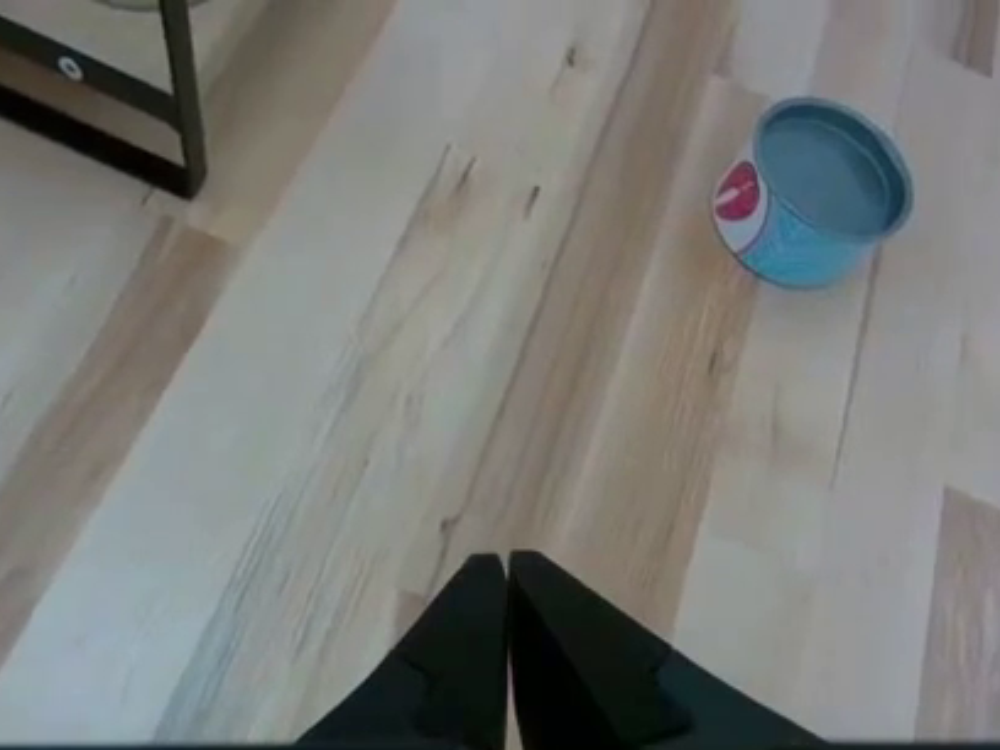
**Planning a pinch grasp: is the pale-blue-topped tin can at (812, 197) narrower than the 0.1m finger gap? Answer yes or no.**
yes

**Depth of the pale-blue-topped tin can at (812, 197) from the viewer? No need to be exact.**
12in

